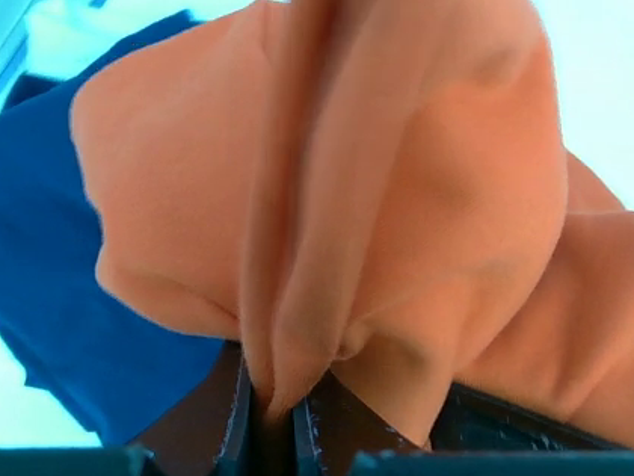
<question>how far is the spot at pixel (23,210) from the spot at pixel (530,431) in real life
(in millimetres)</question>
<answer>264 mm</answer>
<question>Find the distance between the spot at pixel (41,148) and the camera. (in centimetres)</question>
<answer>29.9 cm</answer>
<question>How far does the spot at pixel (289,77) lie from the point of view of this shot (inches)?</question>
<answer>4.0 in</answer>
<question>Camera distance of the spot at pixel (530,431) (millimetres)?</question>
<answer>138 mm</answer>
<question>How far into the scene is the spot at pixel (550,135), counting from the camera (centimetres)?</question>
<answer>12.1 cm</answer>
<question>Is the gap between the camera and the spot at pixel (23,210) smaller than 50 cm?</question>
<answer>yes</answer>
